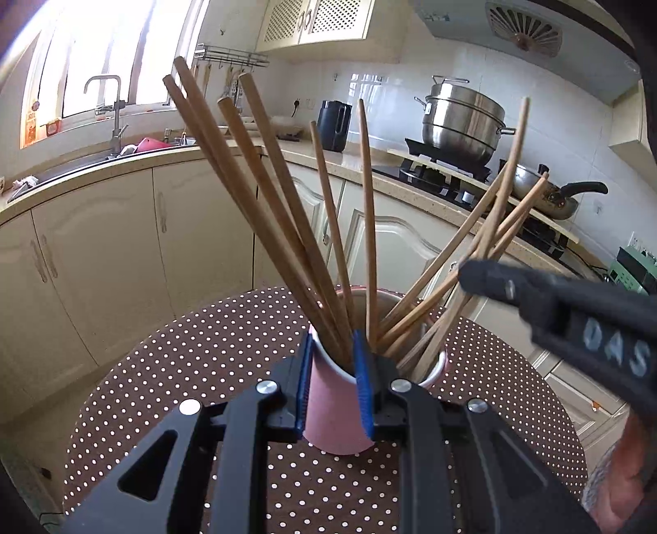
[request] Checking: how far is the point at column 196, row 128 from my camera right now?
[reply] 66 mm
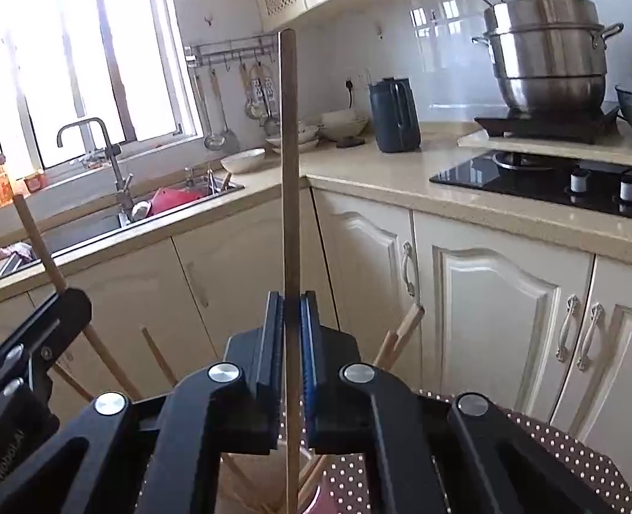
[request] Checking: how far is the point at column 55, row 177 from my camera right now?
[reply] 1206 mm
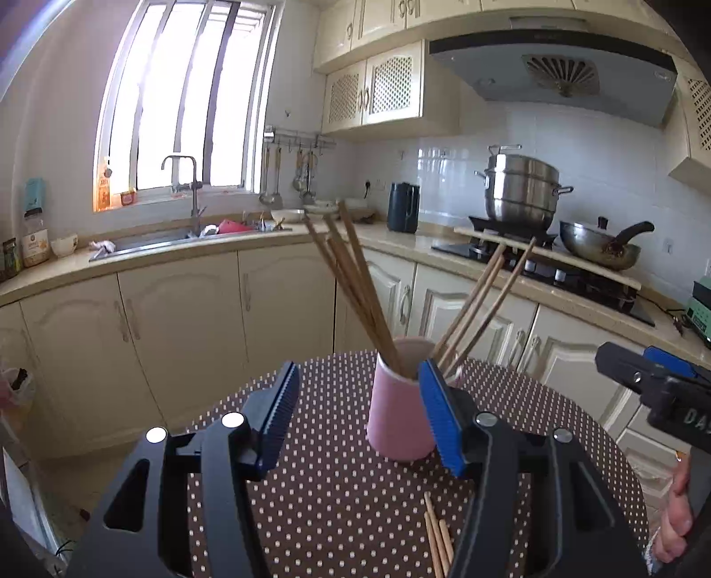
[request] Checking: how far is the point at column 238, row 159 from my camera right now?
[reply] 1340 mm
